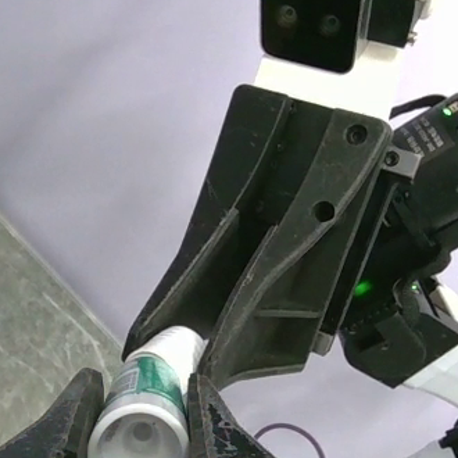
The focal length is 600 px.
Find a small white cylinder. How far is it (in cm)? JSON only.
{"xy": [139, 444], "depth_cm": 11.4}
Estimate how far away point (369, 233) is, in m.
0.245
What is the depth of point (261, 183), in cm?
23.3
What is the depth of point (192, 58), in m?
0.717
